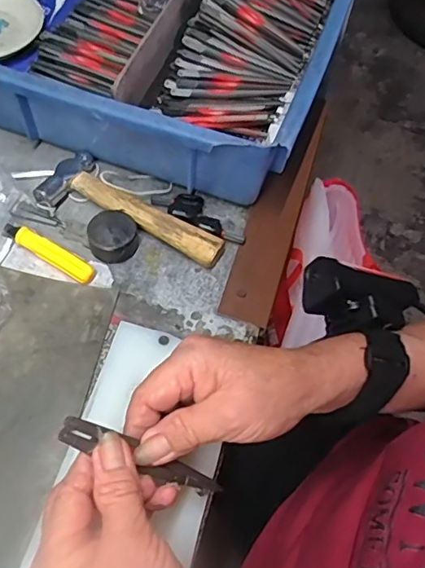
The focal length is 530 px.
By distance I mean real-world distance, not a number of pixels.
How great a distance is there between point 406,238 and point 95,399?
110.0cm

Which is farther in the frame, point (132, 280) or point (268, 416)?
point (132, 280)

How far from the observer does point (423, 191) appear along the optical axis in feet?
4.54

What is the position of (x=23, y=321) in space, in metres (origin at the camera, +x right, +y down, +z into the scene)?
(-0.141, 0.028, 0.384)

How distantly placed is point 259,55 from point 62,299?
0.948 ft

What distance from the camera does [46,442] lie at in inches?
13.48

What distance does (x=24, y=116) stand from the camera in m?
0.44

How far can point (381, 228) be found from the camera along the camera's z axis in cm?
130.2

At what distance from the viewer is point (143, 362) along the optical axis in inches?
14.63

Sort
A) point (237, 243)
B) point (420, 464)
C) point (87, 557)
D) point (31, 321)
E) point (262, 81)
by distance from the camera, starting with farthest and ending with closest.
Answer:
point (262, 81) → point (237, 243) → point (31, 321) → point (420, 464) → point (87, 557)

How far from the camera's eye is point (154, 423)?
0.928 feet

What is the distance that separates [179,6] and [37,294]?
0.964 ft

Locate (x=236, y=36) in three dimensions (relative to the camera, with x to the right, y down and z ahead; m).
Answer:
(0.020, -0.225, 0.495)

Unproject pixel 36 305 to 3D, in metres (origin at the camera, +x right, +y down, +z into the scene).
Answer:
(-0.134, 0.016, 0.393)

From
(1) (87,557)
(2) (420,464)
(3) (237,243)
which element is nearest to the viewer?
(1) (87,557)

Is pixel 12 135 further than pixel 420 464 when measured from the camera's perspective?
Yes

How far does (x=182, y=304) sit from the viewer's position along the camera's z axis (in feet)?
1.33

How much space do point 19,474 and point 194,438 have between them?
0.434 feet

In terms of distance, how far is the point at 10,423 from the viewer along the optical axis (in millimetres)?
347

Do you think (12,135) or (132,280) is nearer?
(132,280)

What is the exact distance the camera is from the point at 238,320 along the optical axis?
0.40 meters

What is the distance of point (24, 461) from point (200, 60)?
0.38m

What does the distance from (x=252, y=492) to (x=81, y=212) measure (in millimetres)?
270
